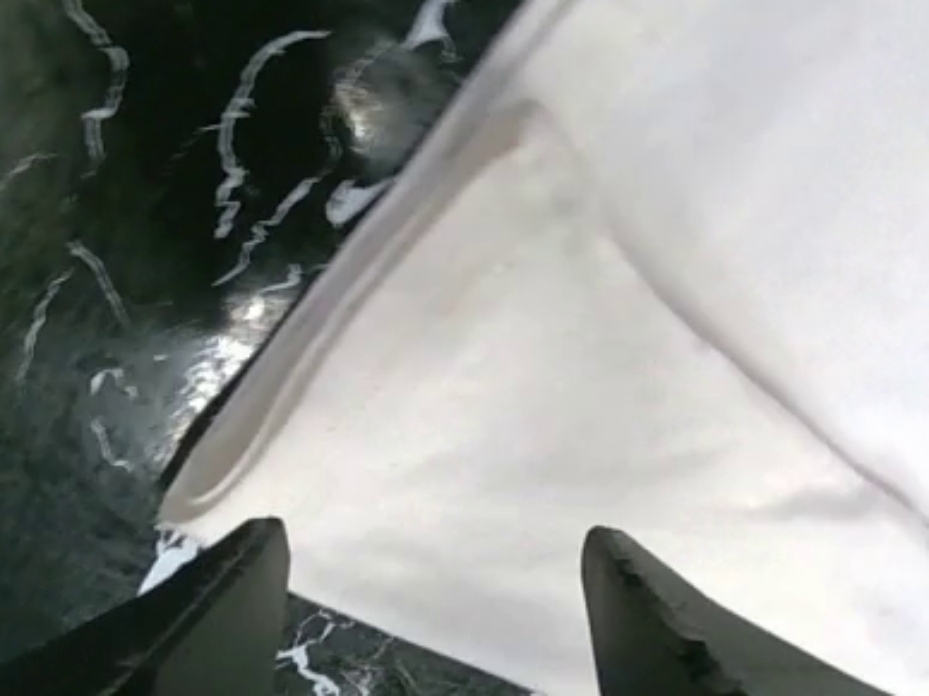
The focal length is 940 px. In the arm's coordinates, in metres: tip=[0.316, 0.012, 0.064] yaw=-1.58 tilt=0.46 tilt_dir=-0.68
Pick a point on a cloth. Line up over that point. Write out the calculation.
Cloth: at (790, 265)
Going straight down, the gripper lands at: (364, 405)
Error right in the picture ≈ 0.099 m
Error up in the picture ≈ 0.020 m
Picture right, in the arm's axes = (cos(yaw), sin(yaw)) = (cos(-1.58), sin(-1.58)) = (-0.009, -1.000)
Picture up, in the arm's axes = (-sin(yaw), cos(yaw)) = (1.000, -0.009)
Move = error right × picture right + error up × picture up = 0.099 × (-0.009, -1.000) + 0.020 × (1.000, -0.009) = (0.019, -0.099) m
Goal = tip + move = (0.316, 0.012) + (0.019, -0.099) = (0.335, -0.087) m
Length of the move = √(0.019² + (-0.099)²) = 0.101 m
Lined up before the move (within 0.02 m)? 0.101 ≥ 0.02, so no
